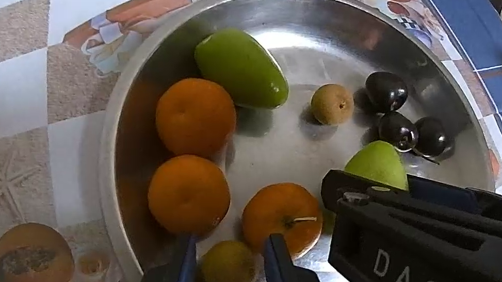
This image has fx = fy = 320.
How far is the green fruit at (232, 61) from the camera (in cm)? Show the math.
True size ≈ 5.4 cm
Edges: (206, 37), (279, 105)
Apparent size = √((279 - 206)² + (105 - 37)²) = 100 px
Depth = focal length · true size / apparent size = 320 · 5.4 / 100 = 17.3 cm
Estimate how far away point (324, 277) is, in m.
0.155
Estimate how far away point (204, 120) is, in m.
0.146
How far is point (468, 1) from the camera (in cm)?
29.4
